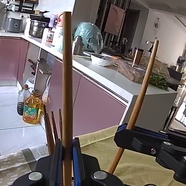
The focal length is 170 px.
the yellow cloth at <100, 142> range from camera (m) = 0.49
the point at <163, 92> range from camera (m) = 1.01
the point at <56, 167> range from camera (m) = 0.08
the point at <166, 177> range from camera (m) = 0.42
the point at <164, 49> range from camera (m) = 5.14
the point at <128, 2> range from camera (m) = 3.75
